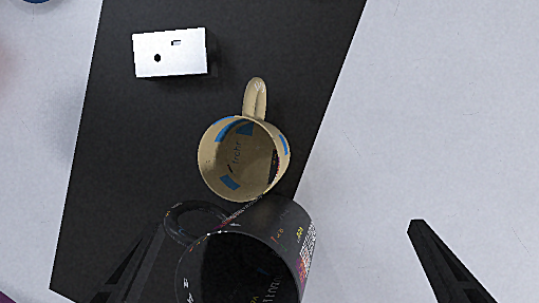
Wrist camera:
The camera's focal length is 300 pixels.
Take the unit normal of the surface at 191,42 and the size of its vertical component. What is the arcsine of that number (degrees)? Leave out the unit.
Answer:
90
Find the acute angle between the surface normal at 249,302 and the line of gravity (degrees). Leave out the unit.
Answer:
89
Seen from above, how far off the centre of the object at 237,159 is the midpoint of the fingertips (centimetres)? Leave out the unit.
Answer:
6.5
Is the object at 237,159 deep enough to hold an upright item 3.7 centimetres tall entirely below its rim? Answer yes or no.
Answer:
Yes
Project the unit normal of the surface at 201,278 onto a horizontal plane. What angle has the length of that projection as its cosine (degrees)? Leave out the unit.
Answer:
0
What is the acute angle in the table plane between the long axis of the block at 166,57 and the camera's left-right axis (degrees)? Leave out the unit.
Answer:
1
